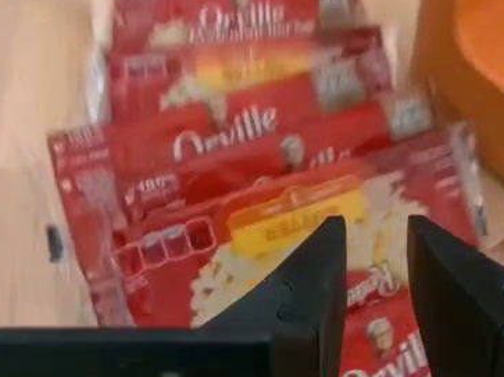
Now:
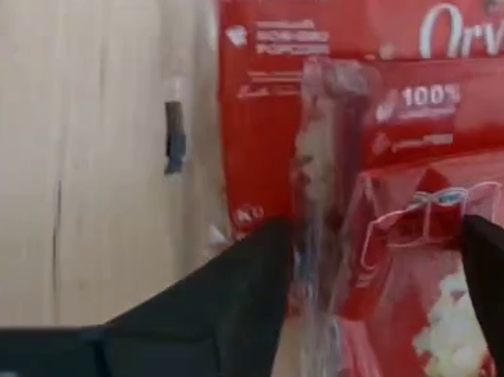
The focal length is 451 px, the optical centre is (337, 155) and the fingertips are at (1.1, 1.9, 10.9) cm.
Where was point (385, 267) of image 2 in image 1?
[143, 278]
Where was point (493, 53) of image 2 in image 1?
[227, 145]
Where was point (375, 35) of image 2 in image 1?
[141, 161]
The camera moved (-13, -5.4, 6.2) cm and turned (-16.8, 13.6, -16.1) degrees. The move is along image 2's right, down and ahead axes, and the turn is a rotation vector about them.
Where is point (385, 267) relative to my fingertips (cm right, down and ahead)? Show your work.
In image 1: (143, 278)
Lens distortion: small
With the camera's turn undone = (143, 278) rotated by (16.8, -13.6, 16.1) degrees = (-7, 70)
Parallax in x = -7 - 385 = -392 px
Pixels from centre = -7 - 337 = -344 px
Depth = (focal length × move right - pixels from centre × move ahead) / parallax = (451 × (-13) - (-344) × 6.2) / (-392) = (-5863 - (-2132.8)) / (-392) = -3730.2 / (-392) = 9.5 cm
Right of the camera = (x - centre x) × depth / focal length = (385 - 337) × 9.5 / 451 = 1.0 cm
Down from the camera = (y - centre y) × depth / focal length = (267 - 155) × 9.5 / 451 = 2.4 cm
Offset = (right, down, depth) - fingertips = (1.0, 2.4, 9.5) - (1.1, 1.9, 10.9) = (-0.1, 0.5, -1.4) cm
Between the fingers? yes
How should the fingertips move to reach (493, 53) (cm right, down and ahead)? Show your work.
In image 1: (227, 145)
Lens distortion: small
With the camera's turn undone = (227, 145) rotated by (16.8, -13.6, 16.1) degrees = (122, -52)
Parallax in x = 122 - 493 = -371 px
Pixels from centre = 122 - 337 = -215 px
Depth = (focal length × move right - pixels from centre × move ahead) / parallax = (451 × (-13) - (-215) × 6.2) / (-371) = (-5863 - (-1333)) / (-371) = -4530 / (-371) = 12.2 cm
Right of the camera = (x - centre x) × depth / focal length = (493 - 337) × 12.2 / 451 = 4.2 cm
Down from the camera = (y - centre y) × depth / focal length = (53 - 155) × 12.2 / 451 = -2.8 cm
Offset = (right, down, depth) - fingertips = (4.2, -2.8, 12.2) - (1.1, 1.9, 10.9) = (3.1, -4.7, 1.3) cm
Between the fingers? no
